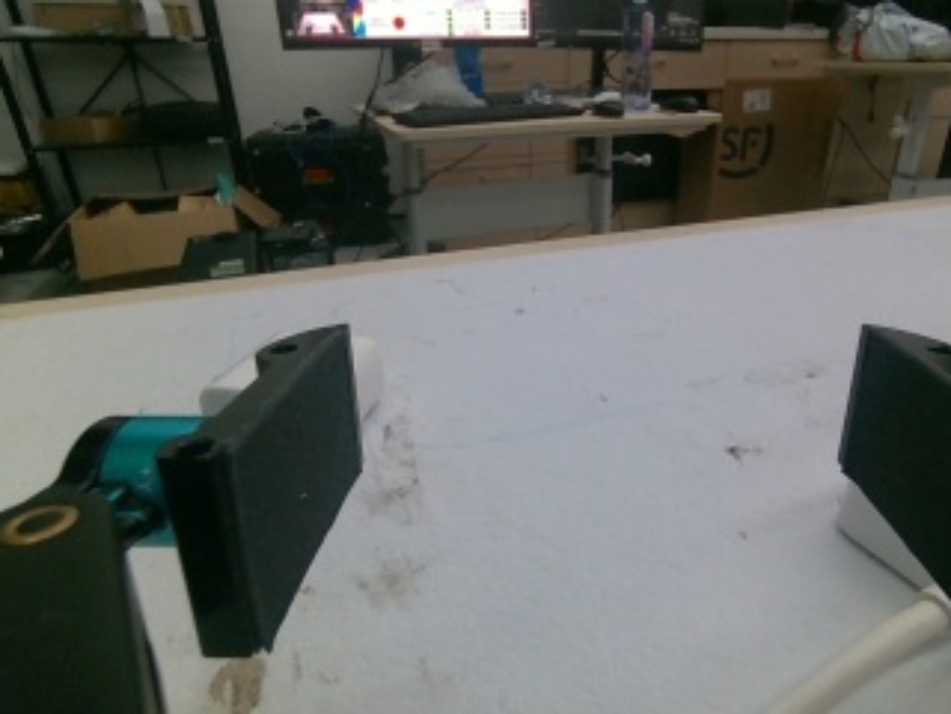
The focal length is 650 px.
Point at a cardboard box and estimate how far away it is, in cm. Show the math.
Location: (750, 165)
Opposite edges: (685, 151), (827, 151)
Span in the image = 827 − 685 = 142 px
Physical span ≈ 59.3 cm
Depth = focal length × physical span ÷ span in the image = 650 × 59.3 ÷ 142 = 271.4 cm
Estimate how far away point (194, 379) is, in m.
0.282
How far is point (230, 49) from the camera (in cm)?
254.6
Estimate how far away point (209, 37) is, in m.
2.391
